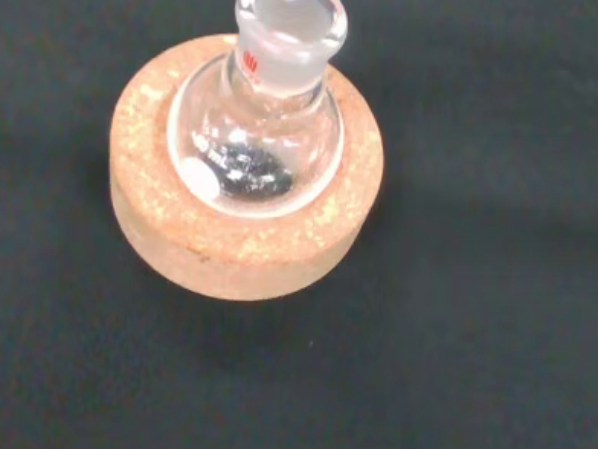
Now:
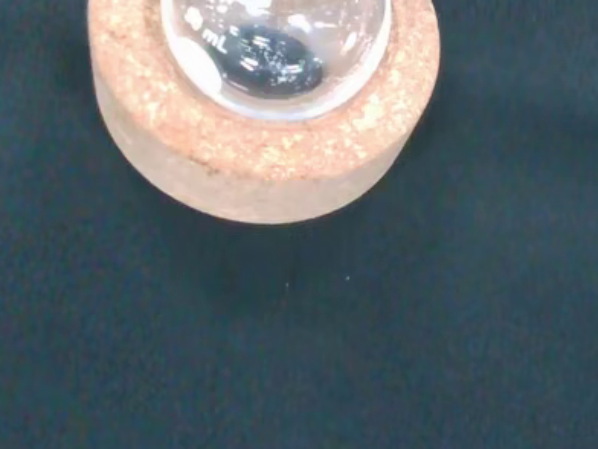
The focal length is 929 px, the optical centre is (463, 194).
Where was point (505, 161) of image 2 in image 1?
[440, 247]
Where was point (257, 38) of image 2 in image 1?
[240, 156]
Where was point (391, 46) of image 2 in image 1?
[344, 159]
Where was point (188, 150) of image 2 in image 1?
[186, 242]
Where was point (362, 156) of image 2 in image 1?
[321, 245]
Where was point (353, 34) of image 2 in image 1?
[315, 151]
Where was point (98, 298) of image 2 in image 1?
[113, 362]
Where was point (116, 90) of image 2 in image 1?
[132, 199]
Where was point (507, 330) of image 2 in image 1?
[441, 384]
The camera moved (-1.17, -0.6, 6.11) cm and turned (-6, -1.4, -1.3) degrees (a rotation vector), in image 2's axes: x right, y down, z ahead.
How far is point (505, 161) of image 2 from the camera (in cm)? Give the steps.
Match in image 1: (440, 247)
Lens distortion: small
With the camera's turn undone = (440, 247) rotated by (6, 1.4, 1.3) degrees = (463, 149)
Disparity in x = 463 - 505 = -42 px
Pixels from centre = 463 - 463 = 0 px
Depth = (focal length * move right - pixels from centre * move ahead) / disparity = (929 * (-1.17) - 0 * 6.11) / (-42) = (-1086.93 - 0) / (-42) = -1086.93 / (-42) = 25.9 cm
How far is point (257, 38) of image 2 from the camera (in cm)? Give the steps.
Match in image 1: (240, 156)
Lens distortion: small
With the camera's turn undone = (240, 156) rotated by (6, 1.4, 1.3) degrees = (264, 53)
Disparity in y = 53 - 38 = 15 px
Pixels from centre = 53 - 194 = -141 px
Depth = (focal length * move down - pixels from centre * move ahead) / disparity = (929 * (-0.6) - (-141) * 6.11) / 15 = (-557.4 - (-861.51)) / 15 = 304.11 / 15 = 20.3 cm
